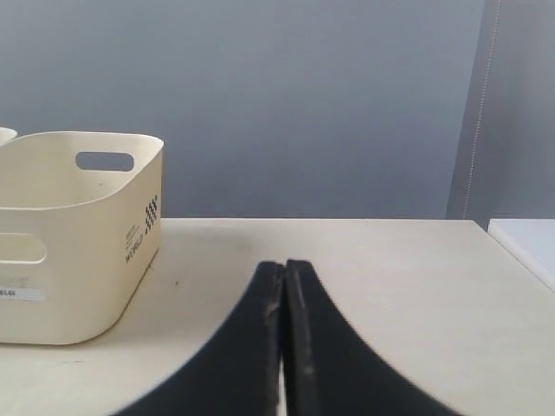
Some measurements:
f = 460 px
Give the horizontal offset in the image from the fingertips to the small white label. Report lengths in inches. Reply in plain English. Just about 9.2 inches to the left.
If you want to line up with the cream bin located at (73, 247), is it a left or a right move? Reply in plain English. Left, no doubt.
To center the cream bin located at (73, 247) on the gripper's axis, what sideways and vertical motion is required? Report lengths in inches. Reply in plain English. Move the gripper 7.0 inches to the left and 5.1 inches down.
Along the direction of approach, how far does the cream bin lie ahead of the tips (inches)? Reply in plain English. 9.9 inches from the fingertips.
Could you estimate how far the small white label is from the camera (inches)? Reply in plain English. 16.1 inches or so.
